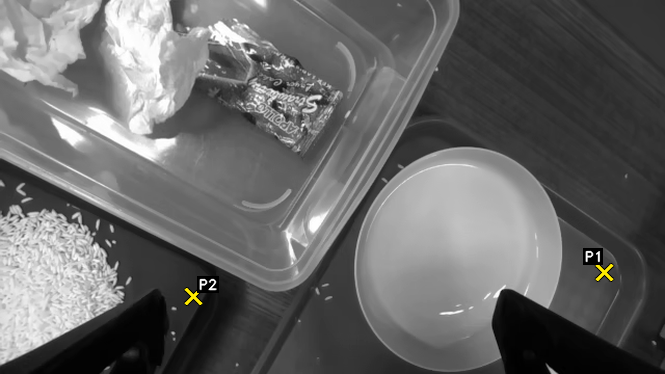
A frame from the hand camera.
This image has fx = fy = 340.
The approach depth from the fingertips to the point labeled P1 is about 18.5 cm.
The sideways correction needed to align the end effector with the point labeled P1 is 26.3 cm right.
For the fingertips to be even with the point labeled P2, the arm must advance 12.3 cm.
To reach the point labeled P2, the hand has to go left.
